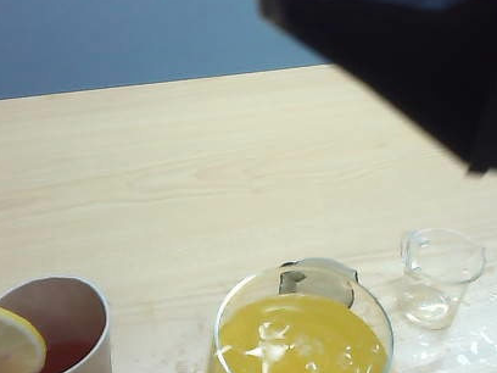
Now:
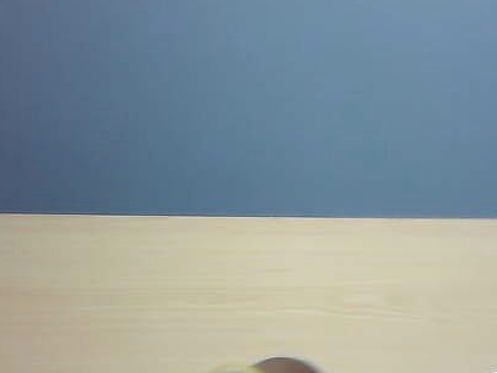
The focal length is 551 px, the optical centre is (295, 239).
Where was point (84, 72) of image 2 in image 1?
out of view
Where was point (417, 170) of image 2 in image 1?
[233, 18]
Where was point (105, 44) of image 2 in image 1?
out of view
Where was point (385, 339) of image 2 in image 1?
[194, 223]
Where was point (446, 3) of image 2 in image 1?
out of view
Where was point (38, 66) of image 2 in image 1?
out of view
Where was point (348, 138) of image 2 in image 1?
out of view
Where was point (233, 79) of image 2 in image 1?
out of view
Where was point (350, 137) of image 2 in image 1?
out of view
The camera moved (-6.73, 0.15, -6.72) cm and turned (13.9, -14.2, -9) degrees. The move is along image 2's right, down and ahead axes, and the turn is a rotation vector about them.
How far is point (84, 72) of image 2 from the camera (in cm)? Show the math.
In image 1: out of view, so can't triangulate
Depth by eye ≈ 125.6 cm
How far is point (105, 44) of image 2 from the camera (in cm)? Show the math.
In image 1: out of view, so can't triangulate
Depth by eye ≈ 122.6 cm
